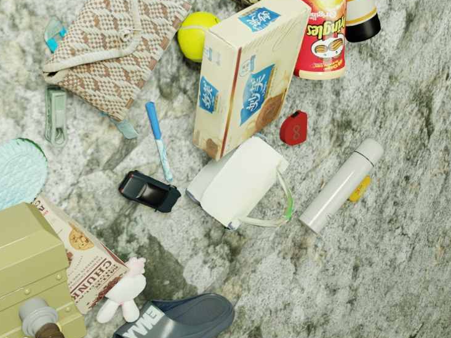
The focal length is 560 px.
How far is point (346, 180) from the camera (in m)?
1.125
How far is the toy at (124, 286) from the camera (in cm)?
90.8
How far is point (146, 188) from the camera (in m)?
0.832
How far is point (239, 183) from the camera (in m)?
0.836
